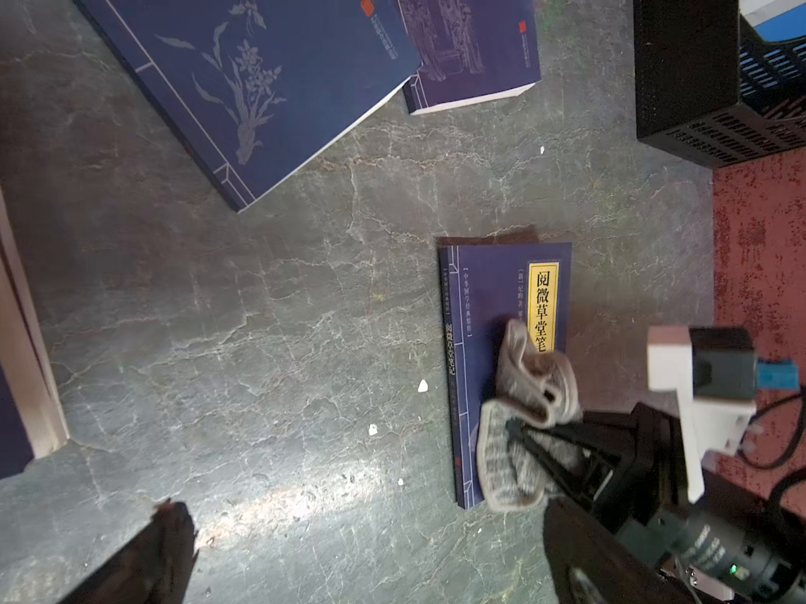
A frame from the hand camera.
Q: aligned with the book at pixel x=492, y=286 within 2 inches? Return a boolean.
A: False
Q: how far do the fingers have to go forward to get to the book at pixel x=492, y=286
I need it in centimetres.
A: 20.0
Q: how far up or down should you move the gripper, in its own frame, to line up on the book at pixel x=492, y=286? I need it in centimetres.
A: down by 2.1
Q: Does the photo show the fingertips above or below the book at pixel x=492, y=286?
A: Below
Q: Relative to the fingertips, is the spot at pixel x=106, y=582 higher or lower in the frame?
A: Lower
